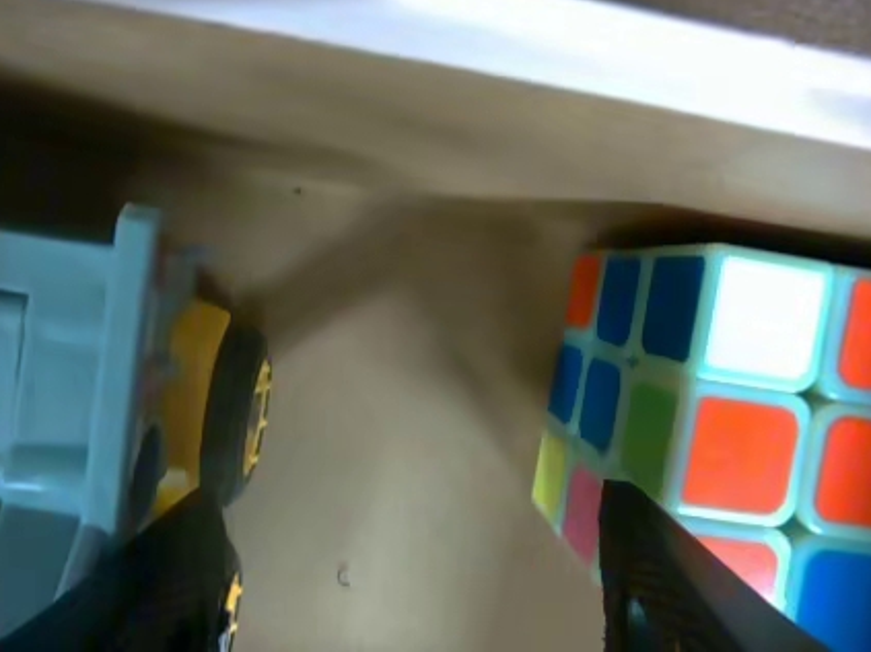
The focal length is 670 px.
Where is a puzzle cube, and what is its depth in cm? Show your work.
Location: (736, 303)
Opposite edges: (723, 381), (745, 249)
Apparent span = √((745 - 723)² + (381 - 249)²) = 134 px
Physical span ≈ 1.9 cm
Distance = focal length · physical span / apparent span = 670 · 1.9 / 134 = 9.5 cm
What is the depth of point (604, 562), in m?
0.088
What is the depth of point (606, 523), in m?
0.087
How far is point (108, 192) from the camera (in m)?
0.144
